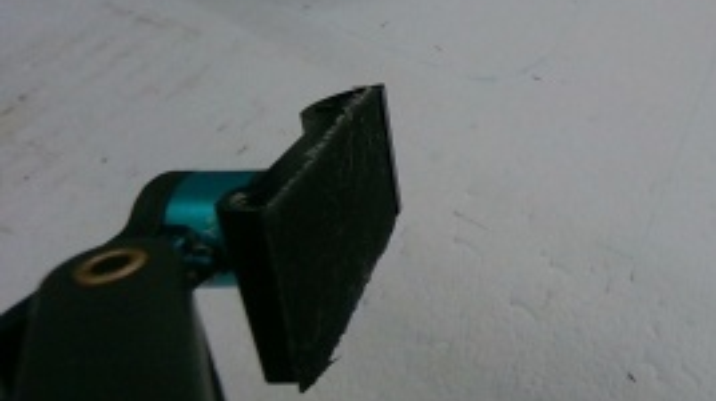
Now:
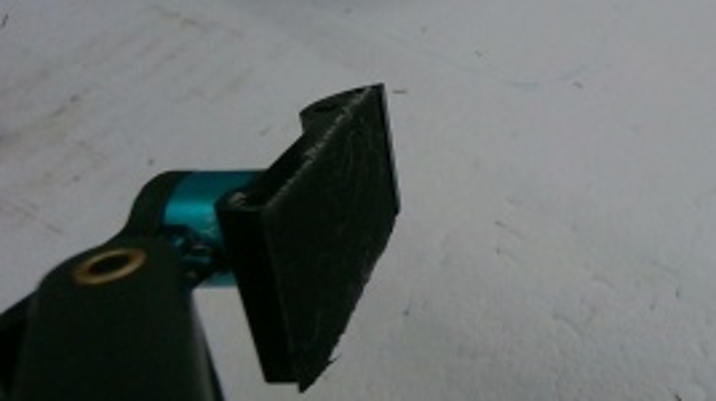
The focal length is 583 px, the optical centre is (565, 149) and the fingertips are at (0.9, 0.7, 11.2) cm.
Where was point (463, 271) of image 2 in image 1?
[421, 260]
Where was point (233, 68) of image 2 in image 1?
[189, 65]
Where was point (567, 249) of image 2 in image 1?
[524, 237]
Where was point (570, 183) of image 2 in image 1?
[527, 173]
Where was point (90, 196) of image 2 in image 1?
[41, 196]
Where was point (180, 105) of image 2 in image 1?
[134, 103]
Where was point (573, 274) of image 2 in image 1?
[529, 260]
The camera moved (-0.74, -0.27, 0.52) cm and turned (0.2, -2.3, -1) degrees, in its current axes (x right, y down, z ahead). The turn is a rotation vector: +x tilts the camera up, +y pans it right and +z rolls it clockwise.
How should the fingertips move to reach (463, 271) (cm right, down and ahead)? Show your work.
In image 1: (421, 260)
Lens distortion: small
Corrected for the turn = (421, 260) rotated by (-0.2, 2.3, 1) degrees = (444, 259)
Disparity in x = 444 - 463 = -19 px
Pixels from centre = 444 - 565 = -121 px
Depth = (focal length · move right - pixels from centre · move ahead) / disparity = (583 · (-0.74) - (-121) · 0.52) / (-19) = (-431.42 - (-62.92)) / (-19) = -368.5 / (-19) = 19.4 cm
Right of the camera = (x - centre x) · depth / focal length = (463 - 565) · 19.4 / 583 = -3.4 cm
Down from the camera = (y - centre y) · depth / focal length = (271 - 149) · 19.4 / 583 = 4.1 cm
Offset = (right, down, depth) - fingertips = (-3.4, 4.1, 19.4) - (0.9, 0.7, 11.2) = (-4.3, 3.4, 8.2) cm
Between the fingers? no
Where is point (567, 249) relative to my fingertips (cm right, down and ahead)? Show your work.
In image 1: (524, 237)
Lens distortion: small
Corrected for the turn = (524, 237) rotated by (-0.2, 2.3, 1) degrees = (546, 238)
Disparity in x = 546 - 567 = -21 px
Pixels from centre = 546 - 565 = -19 px
Depth = (focal length · move right - pixels from centre · move ahead) / disparity = (583 · (-0.74) - (-19) · 0.52) / (-21) = (-431.42 - (-9.88)) / (-21) = -421.54 / (-21) = 20.1 cm
Right of the camera = (x - centre x) · depth / focal length = (567 - 565) · 20.1 / 583 = 0.1 cm
Down from the camera = (y - centre y) · depth / focal length = (249 - 149) · 20.1 / 583 = 3.4 cm
Offset = (right, down, depth) - fingertips = (0.1, 3.4, 20.1) - (0.9, 0.7, 11.2) = (-0.8, 2.7, 8.9) cm
Between the fingers? no
